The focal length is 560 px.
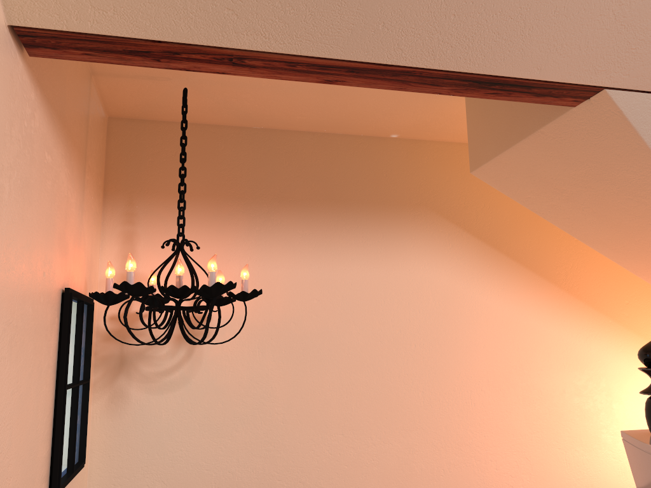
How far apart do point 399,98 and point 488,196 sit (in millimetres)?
822

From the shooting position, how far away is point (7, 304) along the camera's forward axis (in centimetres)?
128

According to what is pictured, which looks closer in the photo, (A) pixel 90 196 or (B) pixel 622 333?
(A) pixel 90 196

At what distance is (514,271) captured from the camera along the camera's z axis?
291 centimetres

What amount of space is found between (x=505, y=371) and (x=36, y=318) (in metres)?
2.16

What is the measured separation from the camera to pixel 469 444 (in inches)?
107

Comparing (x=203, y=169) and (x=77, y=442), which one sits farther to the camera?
(x=203, y=169)

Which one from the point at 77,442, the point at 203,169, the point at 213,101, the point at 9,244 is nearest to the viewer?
the point at 9,244

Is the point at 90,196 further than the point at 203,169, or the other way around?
the point at 203,169

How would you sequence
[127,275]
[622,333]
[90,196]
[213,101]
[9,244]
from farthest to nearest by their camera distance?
[622,333] > [213,101] > [90,196] > [127,275] > [9,244]

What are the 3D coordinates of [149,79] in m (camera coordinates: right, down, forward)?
(-0.71, -0.75, 2.26)

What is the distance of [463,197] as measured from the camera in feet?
9.59

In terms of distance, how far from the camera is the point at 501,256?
9.55 feet

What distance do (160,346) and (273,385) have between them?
53 centimetres

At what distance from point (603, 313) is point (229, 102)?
2.19 meters

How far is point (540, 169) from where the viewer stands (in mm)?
2066

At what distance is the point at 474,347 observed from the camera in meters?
2.80

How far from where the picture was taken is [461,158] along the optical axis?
297cm

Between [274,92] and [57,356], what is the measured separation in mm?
1343

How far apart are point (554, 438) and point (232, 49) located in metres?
2.44

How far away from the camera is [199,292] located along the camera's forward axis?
189 centimetres

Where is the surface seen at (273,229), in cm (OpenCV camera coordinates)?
(-25, -17, 266)

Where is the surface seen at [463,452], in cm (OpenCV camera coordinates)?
(66, 89, 271)
